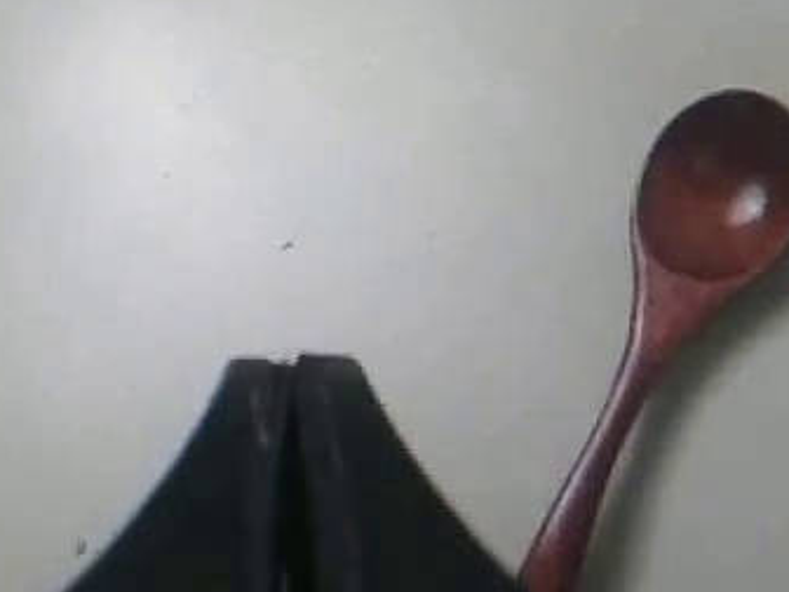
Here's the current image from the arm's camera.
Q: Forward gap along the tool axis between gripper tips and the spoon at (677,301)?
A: Approx. 14.3 centimetres
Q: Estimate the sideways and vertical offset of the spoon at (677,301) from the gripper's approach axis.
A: 9.2 centimetres to the right; 6.3 centimetres down
